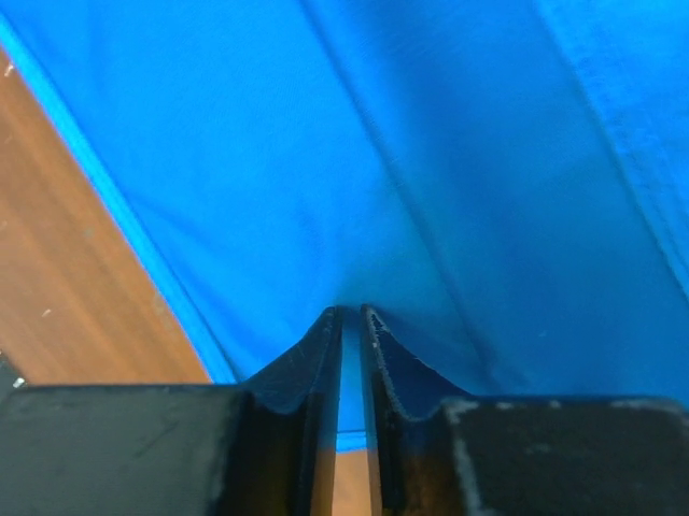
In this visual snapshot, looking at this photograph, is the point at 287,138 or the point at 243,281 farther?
the point at 243,281

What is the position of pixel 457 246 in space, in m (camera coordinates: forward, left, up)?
(0.129, -0.031, 0.005)

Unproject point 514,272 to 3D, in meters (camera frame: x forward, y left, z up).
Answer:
(0.127, -0.048, -0.002)

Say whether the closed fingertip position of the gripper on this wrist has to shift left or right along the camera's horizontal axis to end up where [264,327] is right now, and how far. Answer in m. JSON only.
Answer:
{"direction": "left", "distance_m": 0.035}

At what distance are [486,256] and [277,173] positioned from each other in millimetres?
71

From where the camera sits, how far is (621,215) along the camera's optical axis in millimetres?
110

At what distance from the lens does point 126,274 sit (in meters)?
0.186

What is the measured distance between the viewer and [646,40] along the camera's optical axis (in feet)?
0.303

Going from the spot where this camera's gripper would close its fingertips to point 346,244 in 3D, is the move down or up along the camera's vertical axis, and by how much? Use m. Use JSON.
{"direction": "up", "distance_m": 0.025}

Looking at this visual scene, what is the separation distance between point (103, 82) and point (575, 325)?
6.78 inches

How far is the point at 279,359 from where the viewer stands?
0.325ft

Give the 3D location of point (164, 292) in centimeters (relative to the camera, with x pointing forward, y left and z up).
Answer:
(17.8, 8.0, -1.2)

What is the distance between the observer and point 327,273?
149 mm

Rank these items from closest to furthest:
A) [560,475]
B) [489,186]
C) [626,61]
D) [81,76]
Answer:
1. [560,475]
2. [626,61]
3. [489,186]
4. [81,76]

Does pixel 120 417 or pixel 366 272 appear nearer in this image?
pixel 120 417

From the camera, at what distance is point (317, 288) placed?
15.4cm

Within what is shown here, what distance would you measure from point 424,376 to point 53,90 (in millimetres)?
163

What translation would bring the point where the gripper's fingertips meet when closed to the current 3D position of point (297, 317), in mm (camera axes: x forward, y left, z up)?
(14, 20, -2)

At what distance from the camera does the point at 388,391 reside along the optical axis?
0.266ft

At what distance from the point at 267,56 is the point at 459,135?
59mm

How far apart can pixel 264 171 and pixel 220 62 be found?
0.034 m

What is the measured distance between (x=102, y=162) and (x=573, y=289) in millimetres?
171

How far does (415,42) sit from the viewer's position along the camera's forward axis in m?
0.106

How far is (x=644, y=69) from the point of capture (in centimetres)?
9.5

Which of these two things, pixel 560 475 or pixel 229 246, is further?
pixel 229 246

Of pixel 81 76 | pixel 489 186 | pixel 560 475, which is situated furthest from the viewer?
pixel 81 76

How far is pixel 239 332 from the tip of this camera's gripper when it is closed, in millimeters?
55
